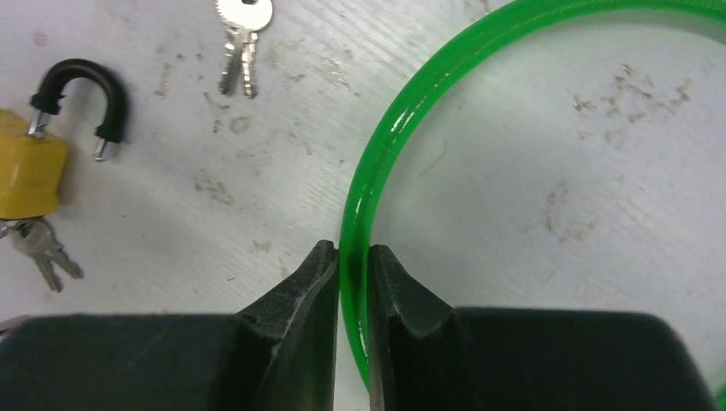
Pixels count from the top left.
Which side of the fingers is the key seen at (246, 20) on, and how far over?
a. 43 mm to the left
b. 43 mm to the right
Answer: a.
gripper has to go left to reach the yellow padlock seen at (33, 157)?
a. Yes
b. No
Answer: a.
What's the sideways correction so the jaws line up with the black shackle seen at (71, 68)?
a. 118 mm to the left
b. 118 mm to the right
Answer: a.
Forward gap along the gripper's pointing direction between gripper tips and the yellow padlock seen at (33, 157)?
a. 96 mm
b. 36 mm
c. 59 mm
Answer: b.
